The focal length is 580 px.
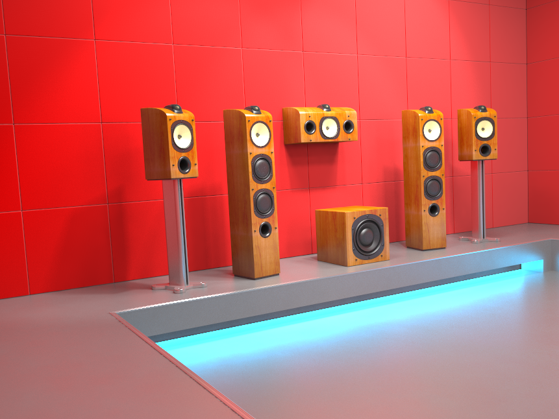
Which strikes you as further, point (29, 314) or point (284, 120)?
point (284, 120)

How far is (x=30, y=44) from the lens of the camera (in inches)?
130

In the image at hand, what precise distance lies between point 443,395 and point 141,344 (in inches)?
47.6

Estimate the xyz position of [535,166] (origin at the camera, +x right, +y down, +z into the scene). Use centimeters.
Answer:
(241, -41, 550)

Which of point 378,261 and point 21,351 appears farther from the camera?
point 378,261

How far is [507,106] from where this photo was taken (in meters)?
5.39

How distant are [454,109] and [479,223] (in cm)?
109

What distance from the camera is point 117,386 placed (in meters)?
1.84

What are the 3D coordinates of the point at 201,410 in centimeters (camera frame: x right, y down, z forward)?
(-22, 57, 163)

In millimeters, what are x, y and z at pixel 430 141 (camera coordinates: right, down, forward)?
(1091, -494, 4200)

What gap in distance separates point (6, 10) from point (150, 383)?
96.4 inches

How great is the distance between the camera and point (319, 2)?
429cm

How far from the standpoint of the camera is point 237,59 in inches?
156

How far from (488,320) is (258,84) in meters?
2.15

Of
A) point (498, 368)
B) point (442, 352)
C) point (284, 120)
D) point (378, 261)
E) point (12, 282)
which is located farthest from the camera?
point (284, 120)

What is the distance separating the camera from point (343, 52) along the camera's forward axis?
14.5 feet

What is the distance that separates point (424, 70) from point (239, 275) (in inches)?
97.8

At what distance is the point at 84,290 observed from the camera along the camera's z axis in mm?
3395

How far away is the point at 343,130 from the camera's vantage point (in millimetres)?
4166

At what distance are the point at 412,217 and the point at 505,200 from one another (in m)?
1.57

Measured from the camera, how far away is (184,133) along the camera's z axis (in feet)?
10.6

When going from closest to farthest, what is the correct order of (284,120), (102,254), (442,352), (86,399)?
(86,399) < (442,352) < (102,254) < (284,120)

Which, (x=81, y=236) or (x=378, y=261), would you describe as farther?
(x=378, y=261)
